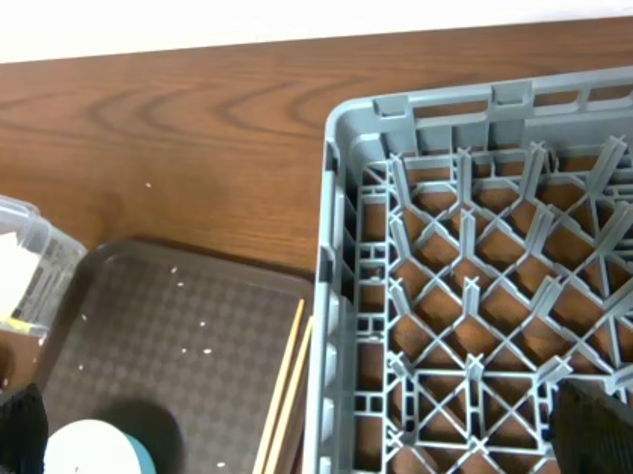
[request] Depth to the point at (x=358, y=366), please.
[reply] 42.4 cm
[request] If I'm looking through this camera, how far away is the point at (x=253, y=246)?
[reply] 51.1 cm
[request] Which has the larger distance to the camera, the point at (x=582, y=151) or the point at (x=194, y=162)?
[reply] The point at (x=194, y=162)
